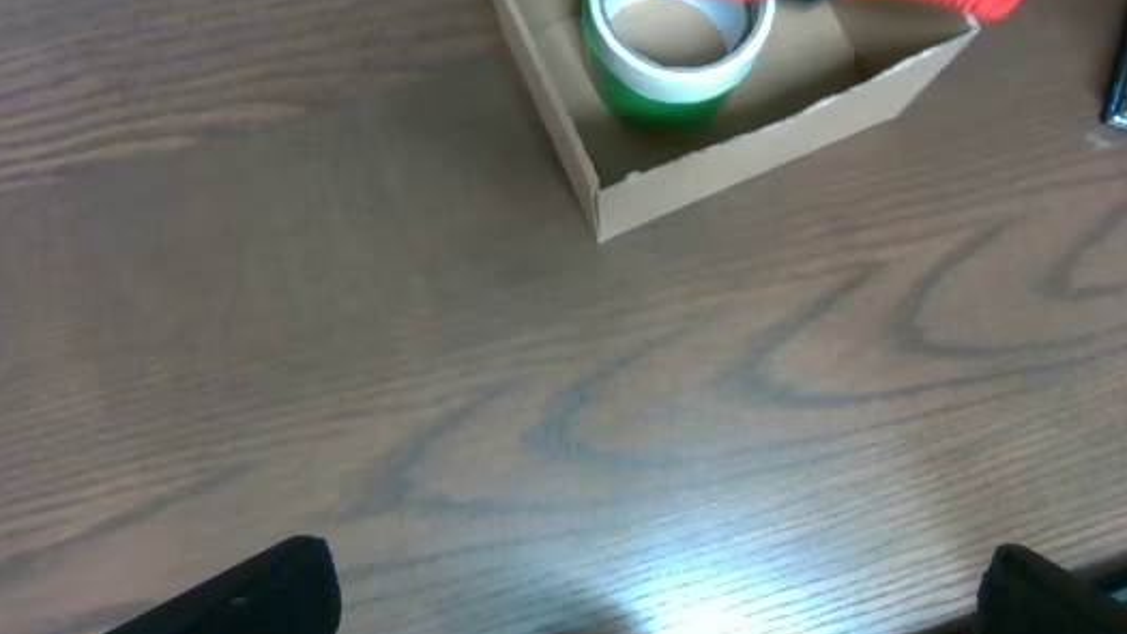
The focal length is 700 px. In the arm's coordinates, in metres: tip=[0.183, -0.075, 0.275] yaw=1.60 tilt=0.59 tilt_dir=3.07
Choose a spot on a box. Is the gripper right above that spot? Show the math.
Box: pixel (855, 52)
Going straight down, the gripper lands at: (615, 463)
Offset right in the image ≈ 0.137 m
Offset up in the image ≈ 0.241 m
Image right, in the arm's axes = (cos(yaw), sin(yaw)) = (cos(1.60), sin(1.60)) = (-0.029, 1.000)
Image up, in the arm's axes = (-sin(yaw), cos(yaw)) = (-1.000, -0.029)
Move = offset right × image right + offset up × image up = 0.137 × (-0.029, 1.000) + 0.241 × (-1.000, -0.029) = (-0.245, 0.130) m
New position = tip + move = (0.183, -0.075) + (-0.245, 0.130) = (-0.062, 0.055) m
Distance to move = √((-0.245)² + 0.130²) = 0.277 m
Lined up (within 0.02 m)? 0.277 ≥ 0.02, so no
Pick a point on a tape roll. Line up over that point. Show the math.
Tape roll: pixel (664, 95)
Going straight down, the gripper lands at: (615, 463)
Offset right in the image ≈ 0.019 m
Offset up in the image ≈ 0.179 m
Image right, in the arm's axes = (cos(yaw), sin(yaw)) = (cos(1.60), sin(1.60)) = (-0.029, 1.000)
Image up, in the arm's axes = (-sin(yaw), cos(yaw)) = (-1.000, -0.029)
Move = offset right × image right + offset up × image up = 0.019 × (-0.029, 1.000) + 0.179 × (-1.000, -0.029) = (-0.180, 0.014) m
New position = tip + move = (0.183, -0.075) + (-0.180, 0.014) = (0.003, -0.061) m
Distance to move = √((-0.180)² + 0.014²) = 0.181 m
Lined up before moving (within 0.02 m)? 0.181 ≥ 0.02, so no
